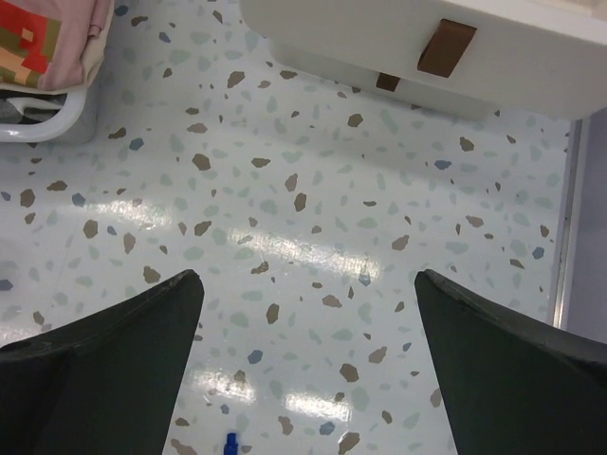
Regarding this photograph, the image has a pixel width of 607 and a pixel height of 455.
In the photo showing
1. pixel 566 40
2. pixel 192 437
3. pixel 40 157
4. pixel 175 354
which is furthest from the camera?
pixel 40 157

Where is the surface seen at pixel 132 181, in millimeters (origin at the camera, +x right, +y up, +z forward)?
(-186, 54, 385)

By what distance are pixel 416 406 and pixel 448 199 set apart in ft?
0.726

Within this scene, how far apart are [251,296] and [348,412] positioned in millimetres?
152

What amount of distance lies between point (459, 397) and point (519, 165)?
396 mm

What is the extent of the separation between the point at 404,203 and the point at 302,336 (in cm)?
17.9

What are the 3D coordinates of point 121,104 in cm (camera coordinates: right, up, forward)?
(-20.3, 13.8, 39.6)

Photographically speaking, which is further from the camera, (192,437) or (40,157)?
(40,157)

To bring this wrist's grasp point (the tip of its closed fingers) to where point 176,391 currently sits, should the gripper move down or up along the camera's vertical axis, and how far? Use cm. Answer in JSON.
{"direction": "down", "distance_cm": 3.6}

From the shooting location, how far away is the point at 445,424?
378mm

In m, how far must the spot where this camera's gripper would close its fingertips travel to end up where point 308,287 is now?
0.239

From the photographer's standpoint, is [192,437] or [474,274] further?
[474,274]

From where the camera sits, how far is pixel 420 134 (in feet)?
1.383

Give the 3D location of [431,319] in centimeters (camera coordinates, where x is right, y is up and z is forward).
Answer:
(4.2, -3.1, 13.2)

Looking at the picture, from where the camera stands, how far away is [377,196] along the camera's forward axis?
0.407 metres

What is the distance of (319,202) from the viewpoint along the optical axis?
400 millimetres

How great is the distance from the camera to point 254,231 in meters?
0.389

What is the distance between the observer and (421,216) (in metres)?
0.408

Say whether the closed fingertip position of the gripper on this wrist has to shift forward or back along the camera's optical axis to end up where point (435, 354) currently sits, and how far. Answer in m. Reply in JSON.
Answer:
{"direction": "back", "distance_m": 0.022}

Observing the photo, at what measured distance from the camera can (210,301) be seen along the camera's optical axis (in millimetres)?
375

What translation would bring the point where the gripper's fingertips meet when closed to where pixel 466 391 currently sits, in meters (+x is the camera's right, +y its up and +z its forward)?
(0.044, -0.026, -0.047)

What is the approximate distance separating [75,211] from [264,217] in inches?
7.52

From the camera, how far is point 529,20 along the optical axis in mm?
193

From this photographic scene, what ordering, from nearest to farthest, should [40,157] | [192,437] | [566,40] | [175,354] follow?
[175,354] < [566,40] < [192,437] < [40,157]

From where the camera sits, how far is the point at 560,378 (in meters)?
0.064

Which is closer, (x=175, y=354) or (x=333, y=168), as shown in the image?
(x=175, y=354)

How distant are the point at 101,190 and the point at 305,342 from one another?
26.1 cm
